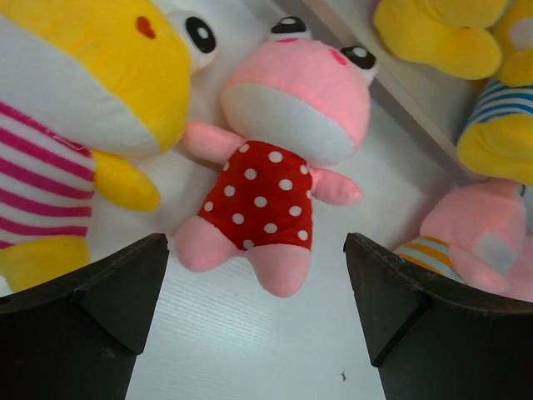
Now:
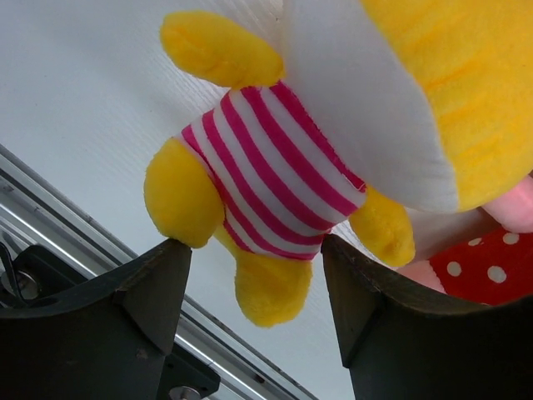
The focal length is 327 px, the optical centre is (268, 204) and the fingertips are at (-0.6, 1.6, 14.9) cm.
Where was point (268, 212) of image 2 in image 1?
[17, 197]
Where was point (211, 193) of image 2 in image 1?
out of view
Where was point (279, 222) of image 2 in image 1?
[35, 203]
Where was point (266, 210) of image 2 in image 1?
[15, 196]
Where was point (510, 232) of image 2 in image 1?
[225, 164]
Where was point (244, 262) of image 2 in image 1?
[10, 258]
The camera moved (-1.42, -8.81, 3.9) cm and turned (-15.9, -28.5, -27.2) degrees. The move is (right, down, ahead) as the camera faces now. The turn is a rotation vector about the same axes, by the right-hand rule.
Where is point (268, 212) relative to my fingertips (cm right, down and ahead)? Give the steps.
Same point in image 1: (17, 197)
Lens distortion: small
Corrected for the turn = (17, 197) rotated by (15.9, 28.5, 27.2) degrees = (248, 48)
Parallax in y = 48 - 212 = -164 px
Pixels from centre = 48 - 204 = -156 px
Depth = (focal length × move down - pixels from centre × move ahead) / parallax = (327 × (-8.81) - (-156) × 3.9) / (-164) = (-2880.87 - (-608.4)) / (-164) = -2272.47 / (-164) = 13.9 cm
Right of the camera = (x - centre x) × depth / focal length = (268 - 268) × 13.9 / 327 = 0.0 cm
Down from the camera = (y - centre y) × depth / focal length = (212 - 204) × 13.9 / 327 = 0.3 cm
Offset = (right, down, depth) - fingertips = (0.0, 0.3, 13.9) - (-0.6, 1.6, 14.9) = (0.6, -1.3, -1.0) cm
Between the fingers? maybe
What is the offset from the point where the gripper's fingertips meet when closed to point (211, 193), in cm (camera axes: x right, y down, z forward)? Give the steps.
Same point in image 1: out of view, so can't triangulate
Estimated depth ≈ 13.1 cm
Right of the camera = (x - centre x) × depth / focal length = (211 - 268) × 13.1 / 327 = -2.3 cm
Down from the camera = (y - centre y) × depth / focal length = (193 - 204) × 13.1 / 327 = -0.4 cm
Offset = (right, down, depth) - fingertips = (-2.3, -0.4, 13.1) - (-0.6, 1.6, 14.9) = (-1.7, -2.0, -1.8) cm
Between the fingers? no
